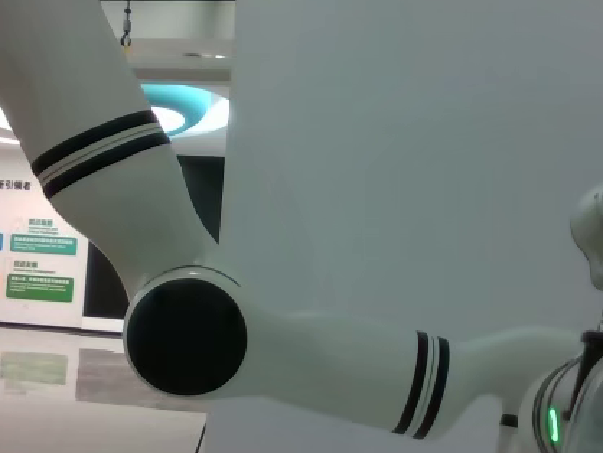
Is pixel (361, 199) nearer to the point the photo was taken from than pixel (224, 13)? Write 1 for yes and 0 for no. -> 1
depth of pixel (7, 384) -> 5191 mm from the camera.
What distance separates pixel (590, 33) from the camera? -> I'd estimate 734 mm.
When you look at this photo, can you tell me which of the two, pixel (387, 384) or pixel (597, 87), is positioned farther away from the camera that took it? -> Pixel (597, 87) is more distant.
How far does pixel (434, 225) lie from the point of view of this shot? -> Close to 766 mm.
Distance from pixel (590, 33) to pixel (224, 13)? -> They're about 4712 mm apart.
